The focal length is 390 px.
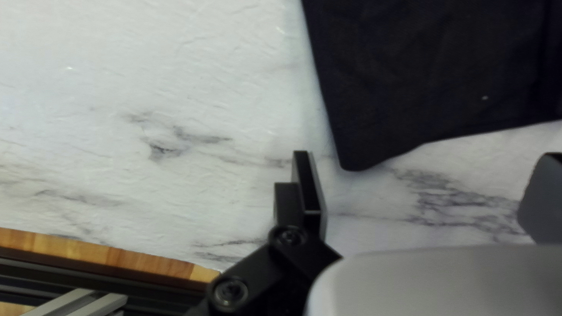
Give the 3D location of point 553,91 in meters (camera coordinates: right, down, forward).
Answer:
(0.131, -0.032, 0.198)

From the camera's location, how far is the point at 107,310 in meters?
0.20

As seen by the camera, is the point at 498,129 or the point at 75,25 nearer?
the point at 75,25

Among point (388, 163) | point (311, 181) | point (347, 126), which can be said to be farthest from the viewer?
point (388, 163)

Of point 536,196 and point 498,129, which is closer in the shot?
point 536,196

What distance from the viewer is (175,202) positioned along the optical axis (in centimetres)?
20.5

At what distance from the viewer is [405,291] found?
73 millimetres

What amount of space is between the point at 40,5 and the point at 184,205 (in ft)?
0.37

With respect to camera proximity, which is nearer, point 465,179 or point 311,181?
point 311,181

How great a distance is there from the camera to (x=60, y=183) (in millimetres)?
189

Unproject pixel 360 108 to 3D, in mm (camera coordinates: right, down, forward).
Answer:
(38, -24, 191)

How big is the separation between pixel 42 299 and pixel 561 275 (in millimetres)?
233

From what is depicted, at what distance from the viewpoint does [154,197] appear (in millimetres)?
201

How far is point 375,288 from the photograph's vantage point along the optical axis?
0.07m

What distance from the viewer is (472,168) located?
0.23m

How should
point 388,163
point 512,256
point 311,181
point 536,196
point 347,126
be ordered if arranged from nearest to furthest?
1. point 512,256
2. point 311,181
3. point 536,196
4. point 347,126
5. point 388,163

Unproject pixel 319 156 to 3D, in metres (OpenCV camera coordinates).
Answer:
(0.020, -0.001, 0.206)

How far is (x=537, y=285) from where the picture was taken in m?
0.07

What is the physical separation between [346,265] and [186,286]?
0.18 metres

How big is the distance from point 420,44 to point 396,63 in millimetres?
13

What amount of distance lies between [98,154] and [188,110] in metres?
0.05

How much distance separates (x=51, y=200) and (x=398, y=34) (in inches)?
7.32

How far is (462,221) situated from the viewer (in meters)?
0.25
